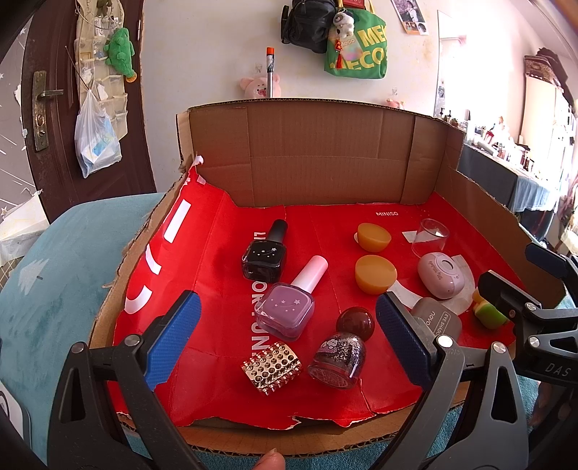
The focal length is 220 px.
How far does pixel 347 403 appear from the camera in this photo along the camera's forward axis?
0.331 ft

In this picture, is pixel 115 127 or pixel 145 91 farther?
pixel 145 91

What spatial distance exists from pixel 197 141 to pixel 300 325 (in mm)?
222

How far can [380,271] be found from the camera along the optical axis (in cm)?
16.9

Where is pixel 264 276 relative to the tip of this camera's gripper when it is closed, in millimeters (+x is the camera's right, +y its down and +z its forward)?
(-18, 2, 50)

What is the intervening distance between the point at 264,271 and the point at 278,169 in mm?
136

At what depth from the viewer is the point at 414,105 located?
1028mm

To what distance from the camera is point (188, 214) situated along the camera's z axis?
20.6cm

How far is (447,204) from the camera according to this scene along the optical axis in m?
0.26

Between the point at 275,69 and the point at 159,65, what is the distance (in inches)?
24.40

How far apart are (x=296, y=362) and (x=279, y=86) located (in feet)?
3.78

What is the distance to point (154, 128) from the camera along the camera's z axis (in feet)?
3.22

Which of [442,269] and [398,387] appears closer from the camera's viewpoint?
[398,387]

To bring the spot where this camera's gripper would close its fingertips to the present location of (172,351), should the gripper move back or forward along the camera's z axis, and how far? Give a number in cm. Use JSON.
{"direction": "back", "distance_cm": 5.7}

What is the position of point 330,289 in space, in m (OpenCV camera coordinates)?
(0.036, 0.049, 0.178)

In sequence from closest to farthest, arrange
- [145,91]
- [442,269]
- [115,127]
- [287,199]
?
[442,269] → [287,199] → [115,127] → [145,91]

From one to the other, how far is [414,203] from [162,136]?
1240 mm

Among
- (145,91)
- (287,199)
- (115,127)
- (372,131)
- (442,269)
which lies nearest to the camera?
(442,269)

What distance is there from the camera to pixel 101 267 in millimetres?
188

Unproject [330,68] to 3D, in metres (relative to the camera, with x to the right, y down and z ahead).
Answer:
(0.201, -0.743, 0.811)

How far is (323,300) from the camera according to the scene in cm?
16.9

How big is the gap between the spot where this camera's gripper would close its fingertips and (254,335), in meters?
0.05

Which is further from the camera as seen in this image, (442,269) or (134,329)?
(442,269)

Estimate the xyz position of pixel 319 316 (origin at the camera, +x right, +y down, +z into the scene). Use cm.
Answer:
(2.5, 6.4, 15.6)

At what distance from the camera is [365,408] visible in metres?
0.10

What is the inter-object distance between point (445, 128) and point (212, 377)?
0.38 metres

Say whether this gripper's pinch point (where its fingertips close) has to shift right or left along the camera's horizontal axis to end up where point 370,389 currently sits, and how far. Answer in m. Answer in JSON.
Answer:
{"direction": "right", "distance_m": 0.053}
